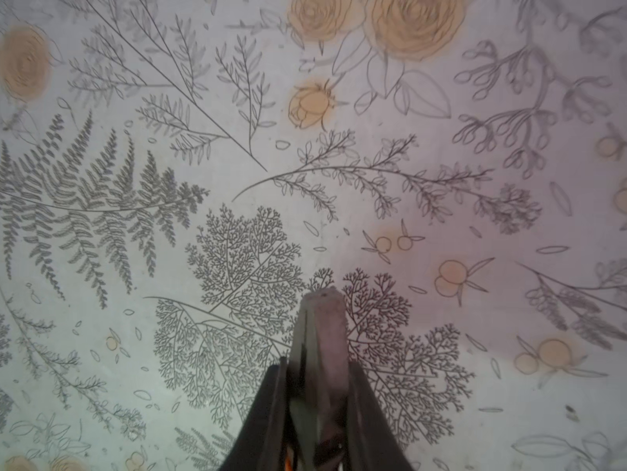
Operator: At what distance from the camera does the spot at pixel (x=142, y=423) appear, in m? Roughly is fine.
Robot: 0.15 m, roughly.
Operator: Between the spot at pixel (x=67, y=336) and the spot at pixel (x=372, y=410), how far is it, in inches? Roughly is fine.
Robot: I'd say 7 in.
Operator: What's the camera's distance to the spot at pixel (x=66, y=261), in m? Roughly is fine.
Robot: 0.15 m or so.
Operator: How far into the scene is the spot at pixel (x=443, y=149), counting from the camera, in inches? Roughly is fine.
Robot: Maybe 4 in.
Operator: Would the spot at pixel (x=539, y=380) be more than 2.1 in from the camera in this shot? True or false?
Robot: True.
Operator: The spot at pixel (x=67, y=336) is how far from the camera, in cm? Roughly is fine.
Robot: About 16 cm.
